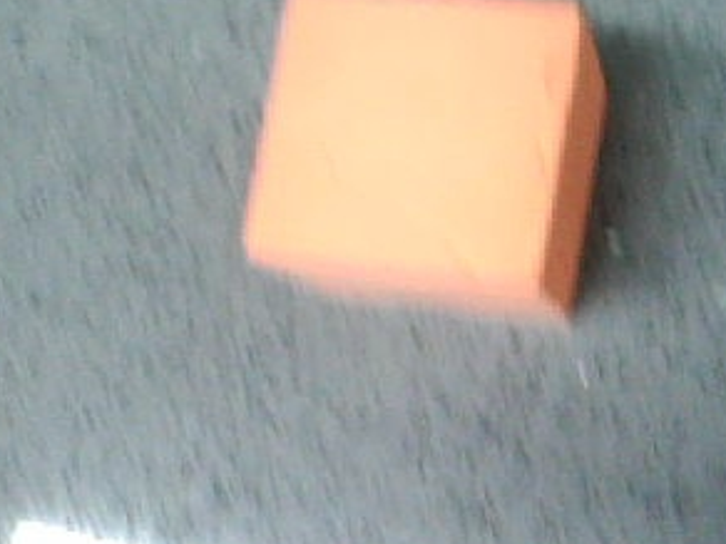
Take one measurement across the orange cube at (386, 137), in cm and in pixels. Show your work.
Real size: about 7.6 cm
Endpoints: (262, 120), (597, 166)
Size in the image = sqrt((597 - 262)^2 + (166 - 120)^2) = 338 px
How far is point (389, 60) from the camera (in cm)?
24.5
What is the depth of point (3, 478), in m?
0.309
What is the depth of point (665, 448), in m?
0.282
